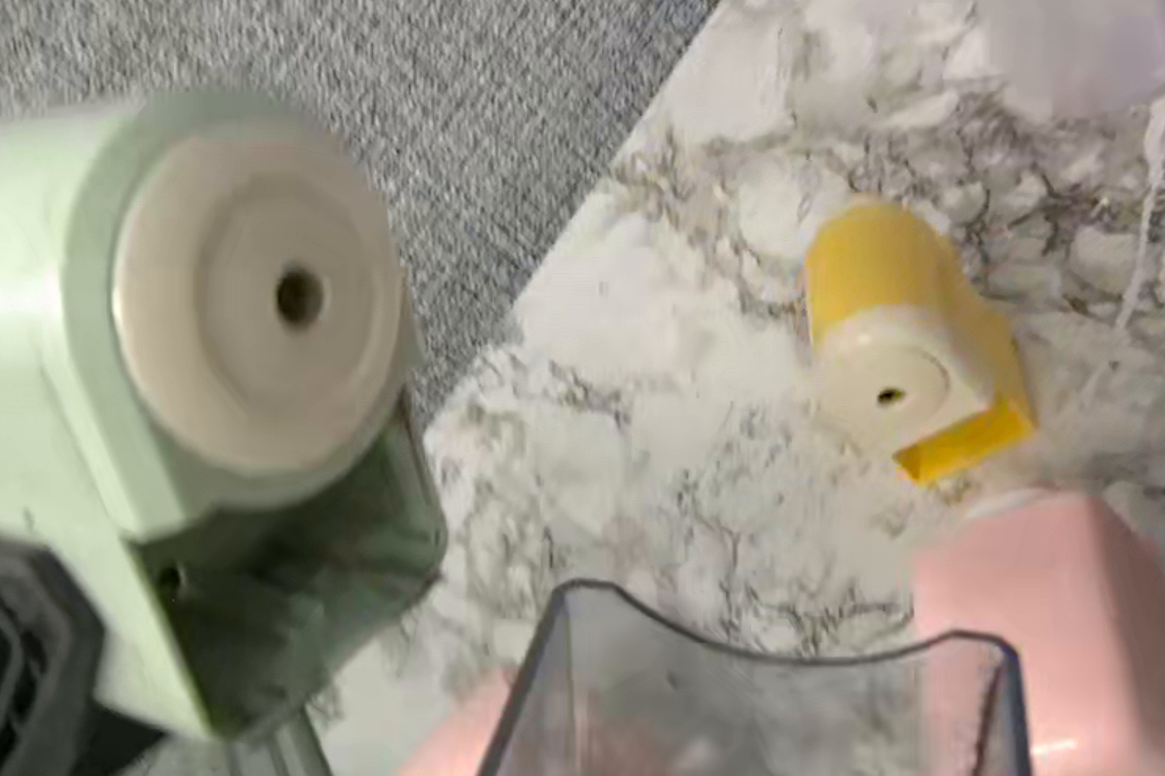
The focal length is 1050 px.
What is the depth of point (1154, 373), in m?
0.354
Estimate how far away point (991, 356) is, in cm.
35.5
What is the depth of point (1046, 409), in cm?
37.5
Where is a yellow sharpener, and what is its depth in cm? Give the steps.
Pixel: (913, 340)
Endpoints: (817, 233), (985, 458)
Size in pixels = sqrt((985 - 817)^2 + (458 - 233)^2) = 281 px
True size: about 9.4 cm
Depth = focal length * true size / size in pixels = 1050 * 9.4 / 281 = 35.1 cm
